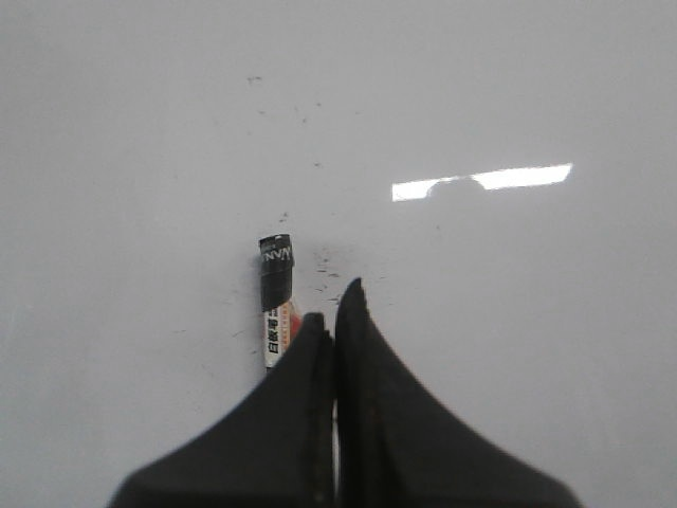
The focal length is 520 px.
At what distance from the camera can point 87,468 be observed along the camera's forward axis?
35.4cm

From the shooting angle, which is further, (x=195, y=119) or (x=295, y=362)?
(x=195, y=119)

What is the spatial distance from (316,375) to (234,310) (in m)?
0.262

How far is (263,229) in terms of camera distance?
34.4 centimetres

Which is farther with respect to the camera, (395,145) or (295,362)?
(395,145)

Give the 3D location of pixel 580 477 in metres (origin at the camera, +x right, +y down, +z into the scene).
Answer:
(0.151, 0.155, 0.327)

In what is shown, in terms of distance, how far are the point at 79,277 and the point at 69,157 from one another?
0.080 metres

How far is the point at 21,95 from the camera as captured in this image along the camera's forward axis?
34.6 centimetres

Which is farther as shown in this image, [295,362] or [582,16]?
[582,16]

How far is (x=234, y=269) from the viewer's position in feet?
1.136

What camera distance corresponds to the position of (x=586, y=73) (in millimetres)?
330

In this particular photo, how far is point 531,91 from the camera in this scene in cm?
33.3

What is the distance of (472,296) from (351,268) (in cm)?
8.0

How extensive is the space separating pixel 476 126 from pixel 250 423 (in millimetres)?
297

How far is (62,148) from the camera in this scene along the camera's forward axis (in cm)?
34.7

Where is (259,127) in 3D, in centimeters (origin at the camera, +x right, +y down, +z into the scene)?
(-5.2, -6.8, 34.2)

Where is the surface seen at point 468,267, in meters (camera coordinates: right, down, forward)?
(0.084, 0.024, 0.338)

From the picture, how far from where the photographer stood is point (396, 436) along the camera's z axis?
2.74 inches

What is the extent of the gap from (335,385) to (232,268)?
24.7 cm

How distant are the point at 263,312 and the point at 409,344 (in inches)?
3.86

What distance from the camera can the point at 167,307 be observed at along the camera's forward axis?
1.143ft
